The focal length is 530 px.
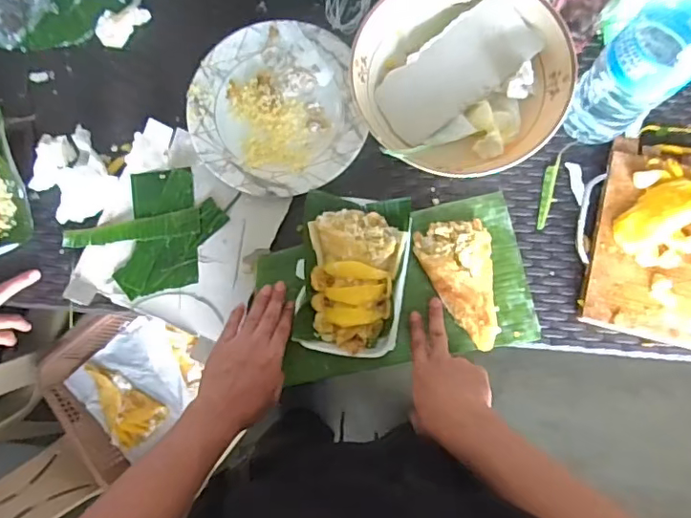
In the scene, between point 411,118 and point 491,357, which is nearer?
point 411,118

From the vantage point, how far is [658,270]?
0.609m

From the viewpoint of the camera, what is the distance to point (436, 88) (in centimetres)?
64.3

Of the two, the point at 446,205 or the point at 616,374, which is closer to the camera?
the point at 446,205

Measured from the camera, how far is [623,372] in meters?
1.318

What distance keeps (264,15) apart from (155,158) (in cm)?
23.1

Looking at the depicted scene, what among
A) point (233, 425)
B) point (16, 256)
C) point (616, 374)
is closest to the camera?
point (233, 425)

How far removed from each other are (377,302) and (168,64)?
15.76 inches

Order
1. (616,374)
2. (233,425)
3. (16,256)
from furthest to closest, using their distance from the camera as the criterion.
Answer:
(616,374) > (16,256) > (233,425)

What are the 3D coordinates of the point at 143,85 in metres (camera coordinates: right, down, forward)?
(-0.256, -0.220, 0.657)

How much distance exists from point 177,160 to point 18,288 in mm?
246

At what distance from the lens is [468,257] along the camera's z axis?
61.7 centimetres

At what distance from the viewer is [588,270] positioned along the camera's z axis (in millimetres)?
616

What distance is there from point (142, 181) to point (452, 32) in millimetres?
409

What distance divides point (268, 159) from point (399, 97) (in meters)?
0.173

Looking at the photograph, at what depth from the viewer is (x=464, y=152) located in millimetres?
628

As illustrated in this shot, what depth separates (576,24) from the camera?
65.4 cm

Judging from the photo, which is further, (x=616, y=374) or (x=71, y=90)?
(x=616, y=374)

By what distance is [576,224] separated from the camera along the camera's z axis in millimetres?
629

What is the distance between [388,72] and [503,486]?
18.31 inches

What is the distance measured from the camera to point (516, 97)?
623 mm

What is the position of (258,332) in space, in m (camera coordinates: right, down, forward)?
(-0.095, 0.080, 0.573)

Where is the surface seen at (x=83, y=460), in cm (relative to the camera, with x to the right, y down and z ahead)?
(-43.9, 33.7, 86.1)
